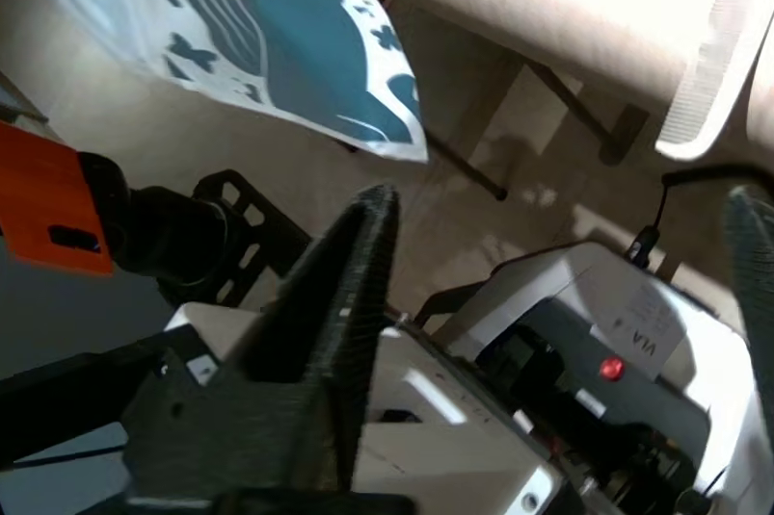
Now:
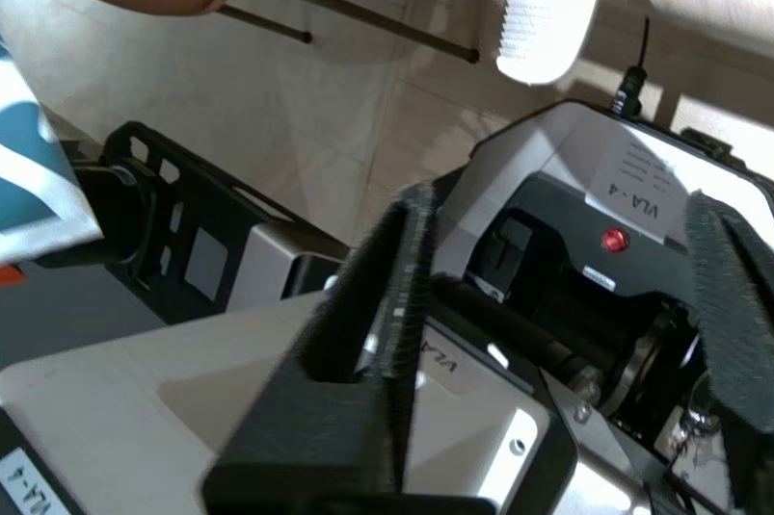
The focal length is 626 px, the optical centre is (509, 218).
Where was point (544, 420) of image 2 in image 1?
[557, 483]
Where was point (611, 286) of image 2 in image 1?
[600, 413]
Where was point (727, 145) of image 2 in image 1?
[714, 314]
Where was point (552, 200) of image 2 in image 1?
[560, 325]
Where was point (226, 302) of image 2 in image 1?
hidden
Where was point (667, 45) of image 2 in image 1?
[674, 219]
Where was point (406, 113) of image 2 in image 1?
[427, 230]
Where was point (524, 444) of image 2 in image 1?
[536, 501]
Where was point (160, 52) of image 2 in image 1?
[208, 131]
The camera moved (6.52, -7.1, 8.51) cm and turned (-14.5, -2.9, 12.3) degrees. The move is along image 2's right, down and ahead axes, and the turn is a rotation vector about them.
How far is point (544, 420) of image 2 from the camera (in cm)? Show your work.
Same point in image 1: (557, 483)
Lens distortion: small
Corrected for the turn = (557, 483) rotated by (14.5, 2.9, -12.3) degrees = (620, 295)
Shift in y = 295 - 420 = -125 px
Pixels from centre = 295 - 218 = 77 px
Depth = (focal length · move down - pixels from centre · move ahead) / shift = (626 · (-7.1) - 77 · 8.51) / (-125) = (-4444.6 - 655.27) / (-125) = -5099.87 / (-125) = 40.8 cm
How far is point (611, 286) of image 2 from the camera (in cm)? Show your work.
Same point in image 1: (600, 413)
Lens distortion: small
Corrected for the turn = (600, 413) rotated by (14.5, 2.9, -12.3) degrees = (650, 225)
Shift in y = 225 - 286 = -61 px
Pixels from centre = 225 - 218 = 7 px
Depth = (focal length · move down - pixels from centre · move ahead) / shift = (626 · (-7.1) - 7 · 8.51) / (-61) = (-4444.6 - 59.57) / (-61) = -4504.17 / (-61) = 73.8 cm
